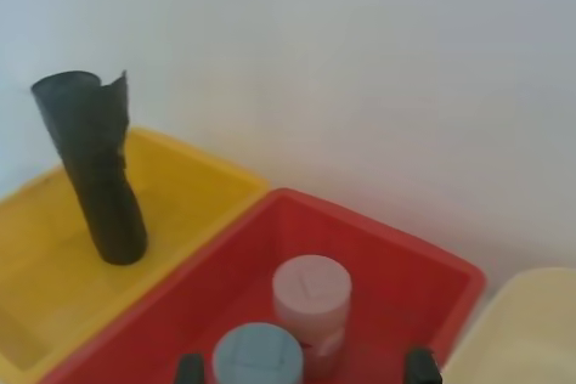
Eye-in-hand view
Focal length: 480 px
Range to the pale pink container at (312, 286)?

31.1 centimeters.

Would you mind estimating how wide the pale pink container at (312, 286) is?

4.6 centimeters.

